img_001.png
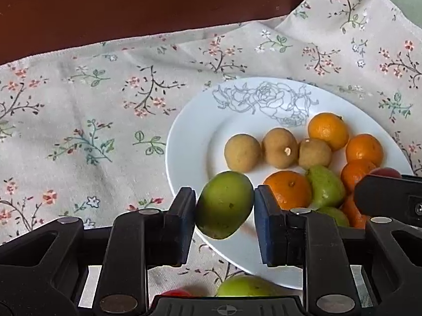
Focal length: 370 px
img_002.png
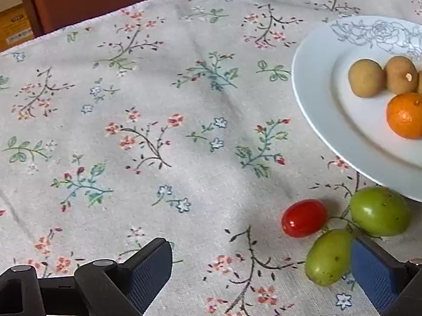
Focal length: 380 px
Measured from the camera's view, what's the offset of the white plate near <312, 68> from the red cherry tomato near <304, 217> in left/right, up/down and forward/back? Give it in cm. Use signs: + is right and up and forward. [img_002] (+1.5, +9.7, +7.6)
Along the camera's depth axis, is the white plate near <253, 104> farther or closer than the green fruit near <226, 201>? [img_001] farther
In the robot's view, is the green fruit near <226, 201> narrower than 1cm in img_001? No
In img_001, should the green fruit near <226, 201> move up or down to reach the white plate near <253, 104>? up
